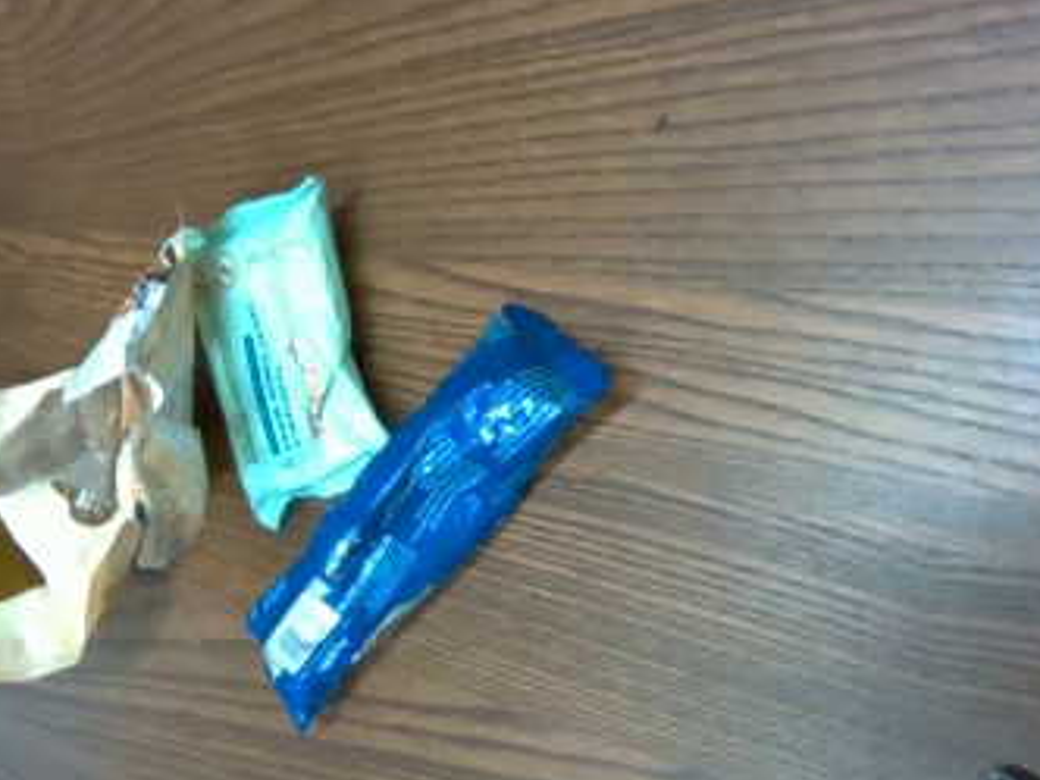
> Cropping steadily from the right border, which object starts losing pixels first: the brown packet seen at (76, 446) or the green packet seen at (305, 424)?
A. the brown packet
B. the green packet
B
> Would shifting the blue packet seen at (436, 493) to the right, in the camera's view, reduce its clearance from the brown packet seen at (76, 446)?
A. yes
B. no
B
